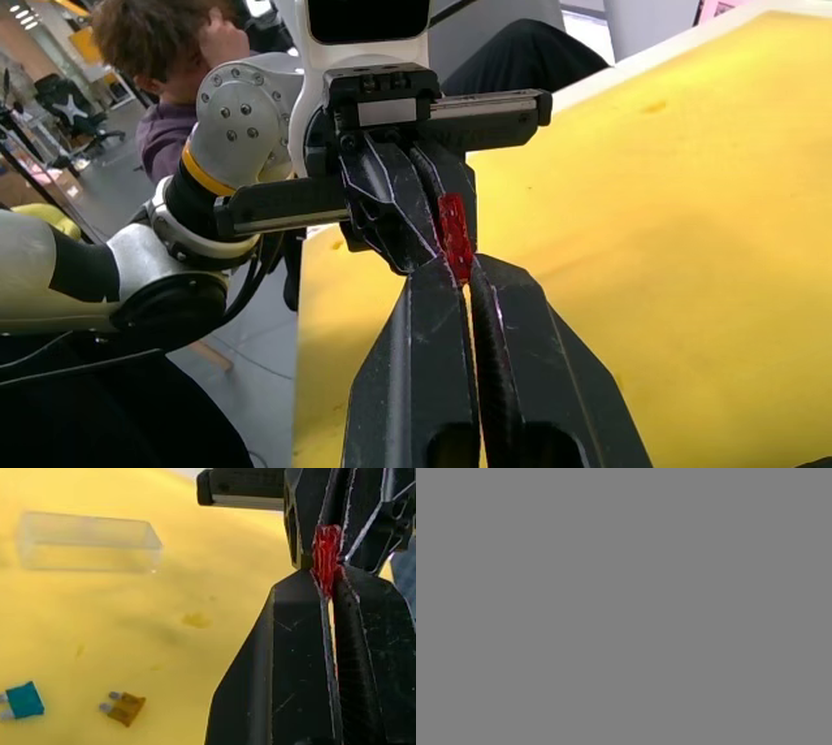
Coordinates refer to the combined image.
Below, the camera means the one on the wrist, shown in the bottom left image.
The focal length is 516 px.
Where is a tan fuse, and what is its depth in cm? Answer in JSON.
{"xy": [122, 709], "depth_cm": 26.2}
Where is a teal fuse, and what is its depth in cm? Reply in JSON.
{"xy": [21, 700], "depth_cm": 24.5}
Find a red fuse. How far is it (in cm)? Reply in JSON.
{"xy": [325, 557], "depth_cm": 9.8}
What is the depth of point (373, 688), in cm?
6.3
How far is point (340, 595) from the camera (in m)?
0.084
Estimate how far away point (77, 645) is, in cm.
29.3
